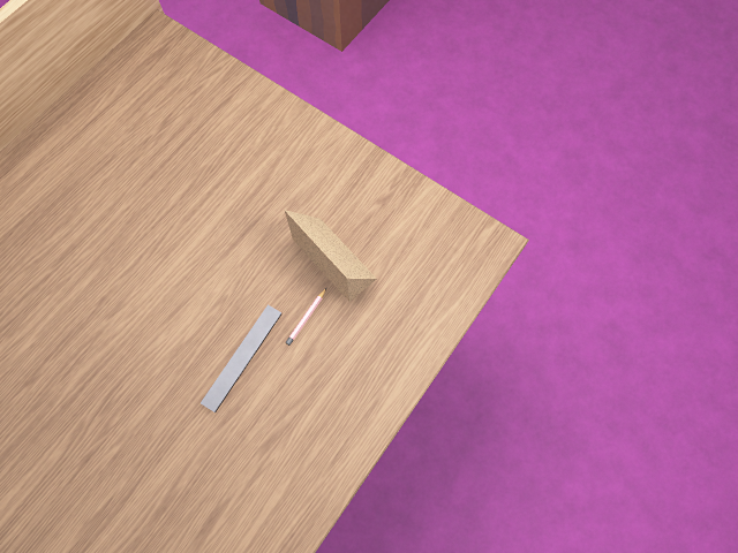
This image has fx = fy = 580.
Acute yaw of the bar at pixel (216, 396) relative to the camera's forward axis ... 30°
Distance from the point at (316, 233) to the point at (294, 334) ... 146 millimetres
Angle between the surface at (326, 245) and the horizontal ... 61°
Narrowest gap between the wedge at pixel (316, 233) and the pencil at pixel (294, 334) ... 11 millimetres
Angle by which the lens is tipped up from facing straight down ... 20°
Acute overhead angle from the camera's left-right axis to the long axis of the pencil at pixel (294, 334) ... 58°
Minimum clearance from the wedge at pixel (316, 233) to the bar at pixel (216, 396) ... 85 millimetres
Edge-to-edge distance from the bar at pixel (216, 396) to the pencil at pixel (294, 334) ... 28 millimetres
